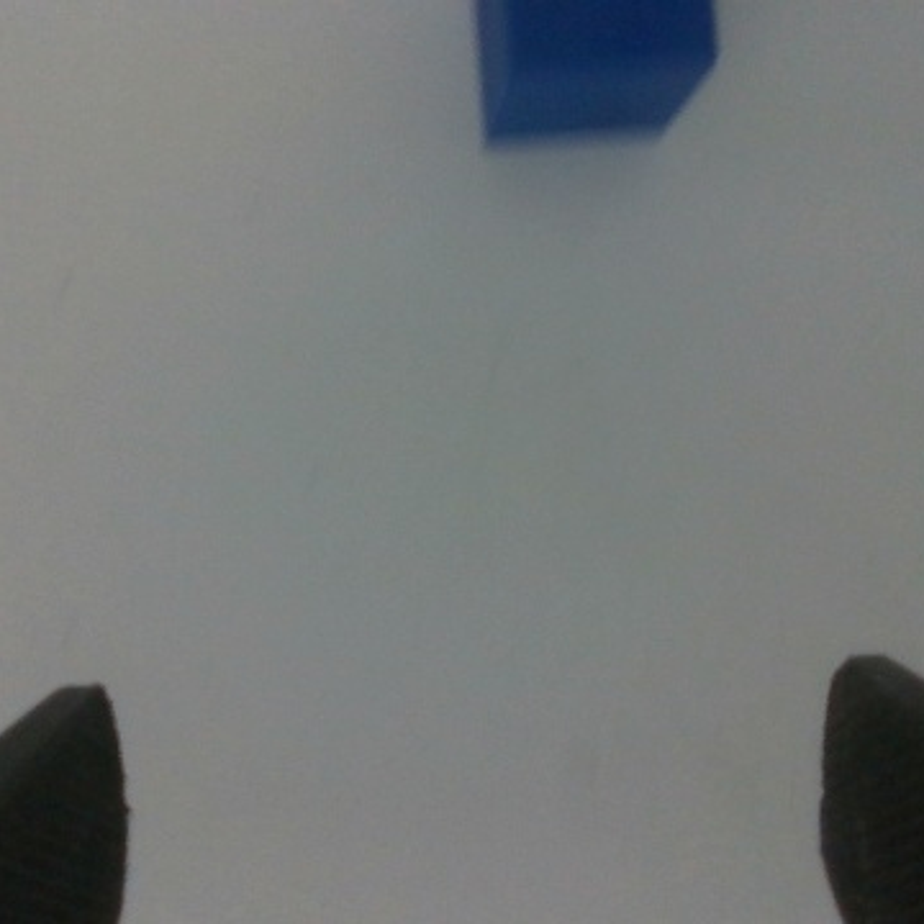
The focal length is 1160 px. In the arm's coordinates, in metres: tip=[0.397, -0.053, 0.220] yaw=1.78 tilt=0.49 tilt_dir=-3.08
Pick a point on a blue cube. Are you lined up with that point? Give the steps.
Blue cube: pixel (596, 65)
Going straight down, the gripper lands at: (420, 647)
Error right in the image ≈ 0.046 m
Error up in the image ≈ 0.139 m
Image right, in the arm's axes = (cos(yaw), sin(yaw)) = (cos(1.78), sin(1.78)) = (-0.208, 0.978)
Image up, in the arm's axes = (-sin(yaw), cos(yaw)) = (-0.978, -0.208)
Move = error right × image right + error up × image up = 0.046 × (-0.208, 0.978) + 0.139 × (-0.978, -0.208) = (-0.146, 0.016) m
Goal = tip + move = (0.397, -0.053) + (-0.146, 0.016) = (0.251, -0.037) m
Length of the move = √((-0.146)² + 0.016²) = 0.147 m
Lined up (within 0.02 m)? 0.147 ≥ 0.02, so no
